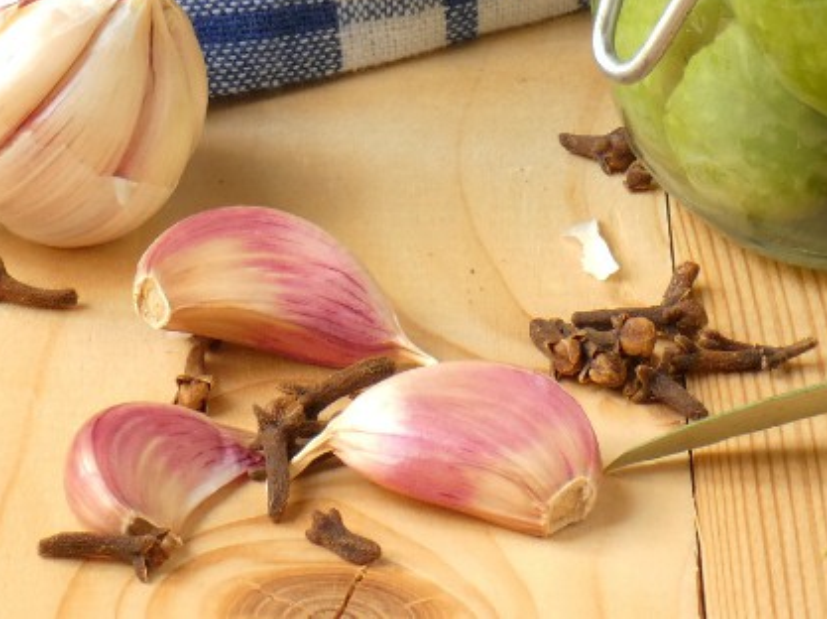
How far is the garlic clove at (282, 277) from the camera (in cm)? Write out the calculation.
Opposite edges: (133, 289), (432, 358)
True size: about 3.4 cm
Apparent size = sqrt((432 - 133)^2 + (358 - 289)^2) = 307 px
Focal length: about 10280 px
Depth = focal length * true size / apparent size = 10280 * 3.4 / 307 = 113.9 cm
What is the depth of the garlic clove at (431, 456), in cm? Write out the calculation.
Opposite edges: (332, 415), (599, 490)
True size: about 3.0 cm
Apparent size = sqrt((599 - 332)^2 + (490 - 415)^2) = 277 px
Depth = focal length * true size / apparent size = 10280 * 3.0 / 277 = 111.3 cm
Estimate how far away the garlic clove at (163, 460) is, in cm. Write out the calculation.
Opposite edges: (64, 465), (260, 468)
True size: about 2.1 cm
Apparent size = sqrt((260 - 64)^2 + (468 - 465)^2) = 196 px
Depth = focal length * true size / apparent size = 10280 * 2.1 / 196 = 110.1 cm
